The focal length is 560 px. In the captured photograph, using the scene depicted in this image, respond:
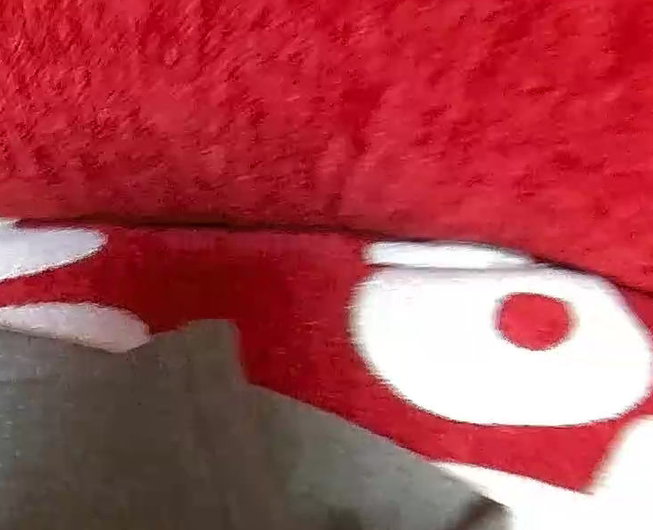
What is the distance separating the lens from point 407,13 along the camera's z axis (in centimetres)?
11.1

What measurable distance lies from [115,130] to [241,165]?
0.03m

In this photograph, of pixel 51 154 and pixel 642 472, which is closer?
pixel 51 154

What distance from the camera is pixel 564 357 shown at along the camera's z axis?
0.604 ft

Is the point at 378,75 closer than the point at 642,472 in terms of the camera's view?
Yes

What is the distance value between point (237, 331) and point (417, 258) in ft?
0.21

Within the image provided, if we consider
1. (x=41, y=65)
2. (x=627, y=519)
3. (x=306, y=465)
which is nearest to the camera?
(x=41, y=65)

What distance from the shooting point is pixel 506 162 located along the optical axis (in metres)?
0.15

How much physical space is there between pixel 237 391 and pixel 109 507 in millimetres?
44

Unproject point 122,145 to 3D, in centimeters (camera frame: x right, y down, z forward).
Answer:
(-4.9, -3.2, 13.2)

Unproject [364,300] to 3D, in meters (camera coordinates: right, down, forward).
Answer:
(0.011, 0.010, 0.166)

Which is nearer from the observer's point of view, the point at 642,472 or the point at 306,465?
the point at 306,465

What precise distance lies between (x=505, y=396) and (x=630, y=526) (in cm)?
6.5

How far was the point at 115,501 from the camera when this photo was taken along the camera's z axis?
0.370ft

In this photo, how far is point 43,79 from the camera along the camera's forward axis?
0.11 m

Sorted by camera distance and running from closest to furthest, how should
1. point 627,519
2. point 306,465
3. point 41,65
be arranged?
point 41,65
point 306,465
point 627,519

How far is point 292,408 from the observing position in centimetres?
13.9

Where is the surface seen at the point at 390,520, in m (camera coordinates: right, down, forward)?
(0.018, 0.061, 0.126)

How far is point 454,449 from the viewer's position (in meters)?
0.15

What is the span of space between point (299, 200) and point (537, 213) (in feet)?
0.24

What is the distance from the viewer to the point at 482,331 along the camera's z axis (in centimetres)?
17.2

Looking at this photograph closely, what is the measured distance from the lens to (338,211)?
0.534ft
